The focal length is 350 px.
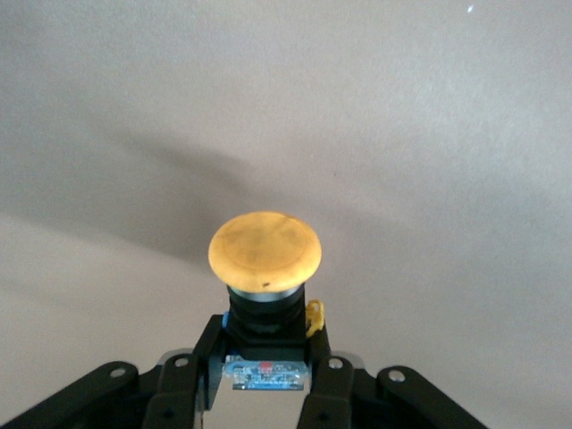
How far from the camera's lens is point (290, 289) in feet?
0.39

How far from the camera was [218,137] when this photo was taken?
19.9cm

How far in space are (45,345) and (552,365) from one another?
393mm

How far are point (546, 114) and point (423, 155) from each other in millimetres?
71

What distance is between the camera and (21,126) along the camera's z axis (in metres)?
0.20

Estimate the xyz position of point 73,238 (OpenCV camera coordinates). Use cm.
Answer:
(-14.0, 1.3, 22.4)

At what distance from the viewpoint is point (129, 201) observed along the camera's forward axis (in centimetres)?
21.4

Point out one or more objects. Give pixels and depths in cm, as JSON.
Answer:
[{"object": "button", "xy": [266, 249], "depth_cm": 11.6}]

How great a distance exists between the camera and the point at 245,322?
0.13m

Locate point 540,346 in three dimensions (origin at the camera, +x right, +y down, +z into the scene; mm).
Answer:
(193, 98, 264)

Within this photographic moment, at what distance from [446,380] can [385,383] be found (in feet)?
0.70

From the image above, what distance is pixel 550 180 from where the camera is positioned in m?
0.21

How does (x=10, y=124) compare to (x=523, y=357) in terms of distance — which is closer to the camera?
(x=10, y=124)

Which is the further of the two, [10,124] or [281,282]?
[10,124]

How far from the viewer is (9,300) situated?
0.796ft

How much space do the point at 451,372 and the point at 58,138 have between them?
32.1 centimetres

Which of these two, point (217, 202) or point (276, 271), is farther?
point (217, 202)

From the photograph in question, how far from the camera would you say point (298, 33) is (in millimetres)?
178
